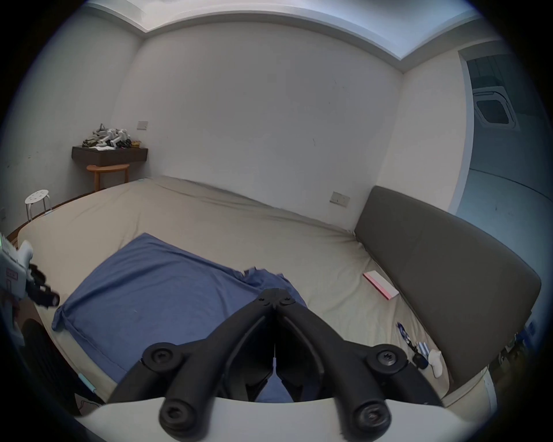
The spot at (394, 108) and the spot at (175, 266): which one is nearer to the camera? Tell me briefly.
=> The nearer one is the spot at (175, 266).
I need to know which of the spot at (270, 215) and the spot at (310, 335) is farther from the camera. Tell me briefly.
=> The spot at (270, 215) lies farther out.
Which is farther out, the spot at (228, 169) or the spot at (277, 285)? Tell me briefly.
=> the spot at (228, 169)
Give me the depth of the spot at (202, 240). (in centimeters) Tell me briefly.
=> Roughly 66.0 cm from the viewpoint.
From the spot at (394, 108), how far is the spot at (228, 169), in centimeters? Tell me briefly.
=> About 169.1 cm, straight-line.
